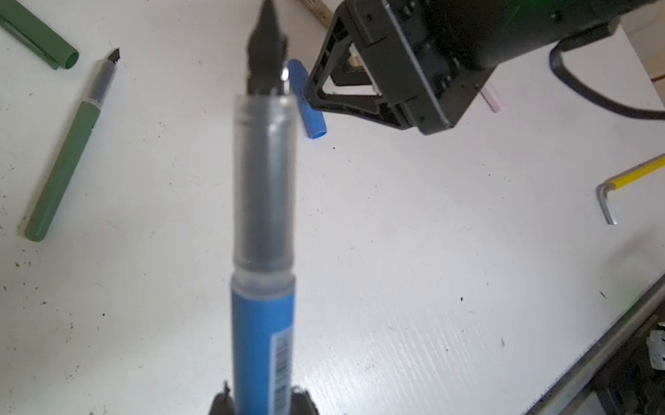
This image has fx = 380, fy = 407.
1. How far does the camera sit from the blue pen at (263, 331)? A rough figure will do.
It's 64 millimeters away.
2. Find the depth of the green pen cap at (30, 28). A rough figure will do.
Depth: 192 millimeters.
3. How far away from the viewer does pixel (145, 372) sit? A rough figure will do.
It's roughly 197 millimeters from the lens.
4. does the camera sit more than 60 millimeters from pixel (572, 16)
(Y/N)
Y
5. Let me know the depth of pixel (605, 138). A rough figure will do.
Estimated at 490 millimeters.
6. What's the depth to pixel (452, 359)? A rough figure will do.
I'd say 308 millimeters.
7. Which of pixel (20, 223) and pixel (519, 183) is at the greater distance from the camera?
Pixel (519, 183) is further.
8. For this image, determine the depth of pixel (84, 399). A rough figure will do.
Looks like 179 millimeters.
